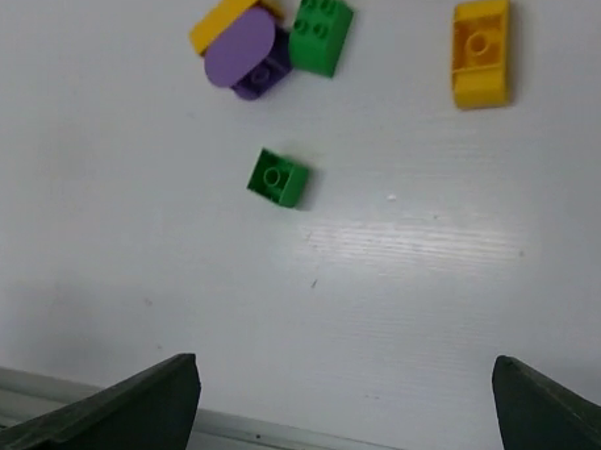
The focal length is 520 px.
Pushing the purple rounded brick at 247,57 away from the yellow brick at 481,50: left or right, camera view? left
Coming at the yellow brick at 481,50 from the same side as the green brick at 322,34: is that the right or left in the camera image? left
